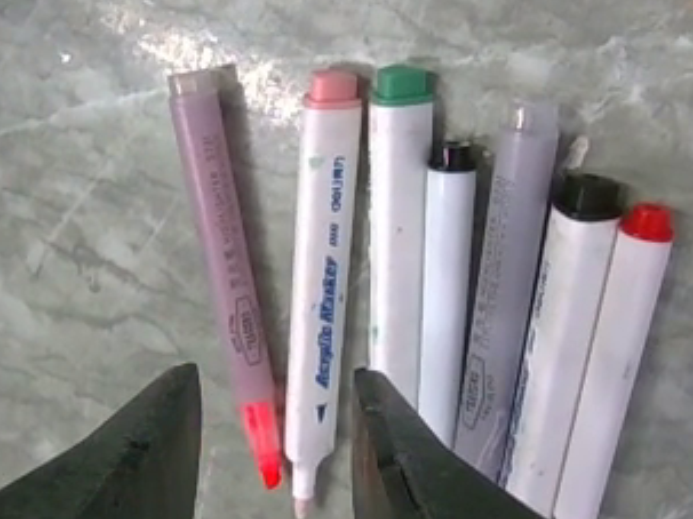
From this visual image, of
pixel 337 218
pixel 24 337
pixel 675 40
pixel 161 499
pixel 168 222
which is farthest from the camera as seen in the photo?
pixel 24 337

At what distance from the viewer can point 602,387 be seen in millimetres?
182

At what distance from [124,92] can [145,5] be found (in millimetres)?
22

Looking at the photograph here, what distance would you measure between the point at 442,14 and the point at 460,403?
0.270ft

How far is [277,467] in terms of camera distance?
0.746 feet

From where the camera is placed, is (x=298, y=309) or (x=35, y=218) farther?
(x=35, y=218)

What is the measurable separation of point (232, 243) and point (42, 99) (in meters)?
0.07

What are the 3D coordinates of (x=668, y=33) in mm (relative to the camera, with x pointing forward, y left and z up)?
(167, -58, 41)

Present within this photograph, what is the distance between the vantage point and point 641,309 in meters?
0.17

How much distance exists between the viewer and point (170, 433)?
4.86 inches

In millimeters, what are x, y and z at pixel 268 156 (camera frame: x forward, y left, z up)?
(209, 18, 24)

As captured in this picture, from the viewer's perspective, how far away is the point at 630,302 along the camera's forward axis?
0.571 feet

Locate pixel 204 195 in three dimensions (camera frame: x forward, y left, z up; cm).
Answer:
(20.9, 3.3, 1.5)

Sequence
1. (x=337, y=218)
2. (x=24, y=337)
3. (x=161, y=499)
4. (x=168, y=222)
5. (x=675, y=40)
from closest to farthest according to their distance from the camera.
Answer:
(x=161, y=499)
(x=675, y=40)
(x=337, y=218)
(x=168, y=222)
(x=24, y=337)

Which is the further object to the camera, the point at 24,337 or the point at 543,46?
the point at 24,337

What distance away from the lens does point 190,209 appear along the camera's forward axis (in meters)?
0.22

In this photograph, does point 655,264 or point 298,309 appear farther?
point 298,309

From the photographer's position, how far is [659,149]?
173 mm

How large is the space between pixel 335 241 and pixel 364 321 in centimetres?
2.2

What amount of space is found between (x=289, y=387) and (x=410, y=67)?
0.266ft

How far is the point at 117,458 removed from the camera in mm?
102

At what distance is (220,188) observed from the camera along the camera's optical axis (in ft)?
0.68

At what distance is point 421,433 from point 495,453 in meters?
0.09
